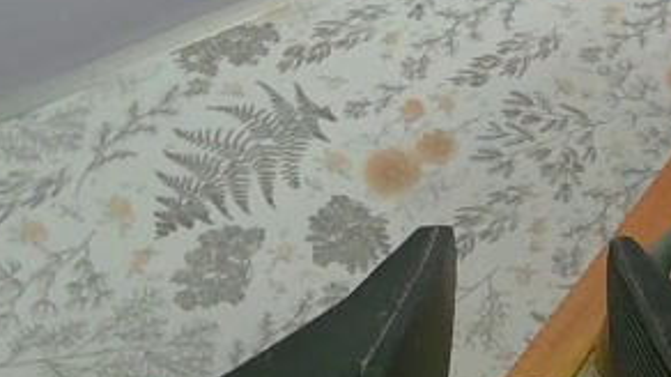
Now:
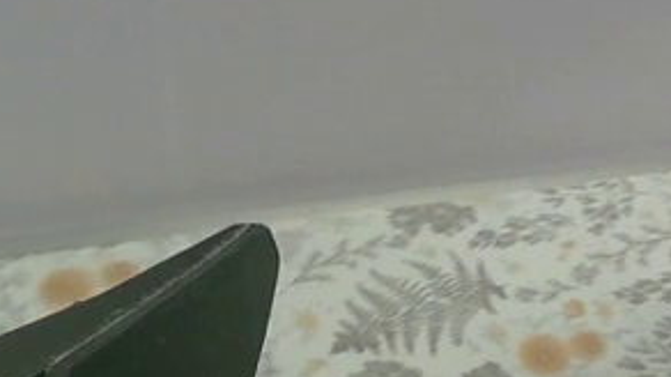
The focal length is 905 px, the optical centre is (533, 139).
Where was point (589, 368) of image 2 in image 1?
[443, 172]
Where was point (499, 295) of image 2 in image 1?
[327, 118]
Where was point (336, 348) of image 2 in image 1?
[162, 230]
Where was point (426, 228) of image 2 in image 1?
[225, 63]
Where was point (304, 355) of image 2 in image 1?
[127, 248]
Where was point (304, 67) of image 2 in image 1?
out of view
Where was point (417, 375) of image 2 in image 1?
[259, 234]
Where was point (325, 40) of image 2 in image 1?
out of view
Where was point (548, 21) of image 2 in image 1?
out of view
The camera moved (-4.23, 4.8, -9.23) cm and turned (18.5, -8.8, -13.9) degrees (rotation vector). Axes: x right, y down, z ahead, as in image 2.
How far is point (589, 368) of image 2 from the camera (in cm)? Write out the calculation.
Match in image 1: (443, 172)
Lens distortion: small
Without the rotation = (443, 172) rotated by (-18.5, 8.8, 13.9) degrees = (538, 468)
Shift in y = 468 - 368 = 100 px
Pixels from centre = 468 - 139 = 329 px
Depth = (focal length * move down - pixels from centre * move ahead) / shift = (905 * 4.8 - 329 * (-9.23)) / 100 = (4344 - (-3036.67)) / 100 = 7380.67 / 100 = 73.8 cm
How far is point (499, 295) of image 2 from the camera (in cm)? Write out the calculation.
Match in image 1: (327, 118)
Lens distortion: small
Without the rotation = (327, 118) rotated by (-18.5, 8.8, 13.9) degrees = (439, 379)
Shift in y = 379 - 295 = 84 px
Pixels from centre = 379 - 139 = 240 px
Depth = (focal length * move down - pixels from centre * move ahead) / shift = (905 * 4.8 - 240 * (-9.23)) / 84 = (4344 - (-2215.2)) / 84 = 6559.2 / 84 = 78.1 cm
